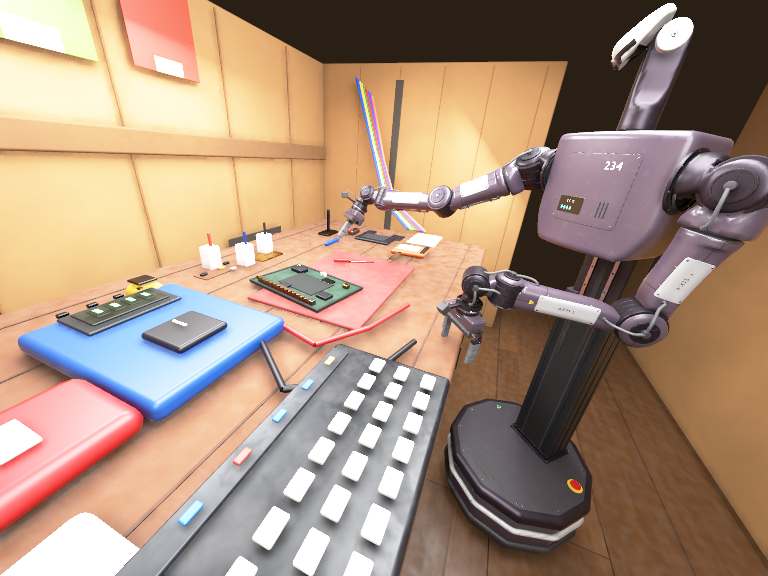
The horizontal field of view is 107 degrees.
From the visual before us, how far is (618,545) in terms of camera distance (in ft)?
3.581

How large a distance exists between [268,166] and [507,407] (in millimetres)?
1991

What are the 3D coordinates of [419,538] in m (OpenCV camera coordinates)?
(0.131, 0.923, 1.059)

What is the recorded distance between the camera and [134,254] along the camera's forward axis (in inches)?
51.09

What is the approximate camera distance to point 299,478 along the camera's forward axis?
16.48 inches

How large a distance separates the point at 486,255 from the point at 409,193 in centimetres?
134.1

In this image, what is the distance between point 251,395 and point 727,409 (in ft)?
6.912

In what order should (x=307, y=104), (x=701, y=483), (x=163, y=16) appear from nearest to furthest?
(x=163, y=16)
(x=701, y=483)
(x=307, y=104)

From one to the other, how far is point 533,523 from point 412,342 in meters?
0.738

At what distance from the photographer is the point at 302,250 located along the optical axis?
4.902 feet

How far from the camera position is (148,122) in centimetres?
123.4

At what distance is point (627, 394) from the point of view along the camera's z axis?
72.91 inches

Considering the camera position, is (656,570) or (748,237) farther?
(656,570)

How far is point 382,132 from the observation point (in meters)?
2.200

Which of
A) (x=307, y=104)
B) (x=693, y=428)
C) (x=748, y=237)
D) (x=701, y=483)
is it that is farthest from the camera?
(x=307, y=104)

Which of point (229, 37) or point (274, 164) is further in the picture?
point (274, 164)

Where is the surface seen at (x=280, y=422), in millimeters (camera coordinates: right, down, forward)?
(-183, 238, 510)

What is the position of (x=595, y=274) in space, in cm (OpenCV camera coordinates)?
(64.3, -4.1, 87.4)

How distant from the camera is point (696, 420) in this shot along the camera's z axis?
5.036 ft

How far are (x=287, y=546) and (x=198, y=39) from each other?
75.90 inches

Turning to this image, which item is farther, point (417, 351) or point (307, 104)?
point (307, 104)

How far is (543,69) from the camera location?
172.9 centimetres

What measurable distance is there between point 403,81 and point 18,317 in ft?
7.453
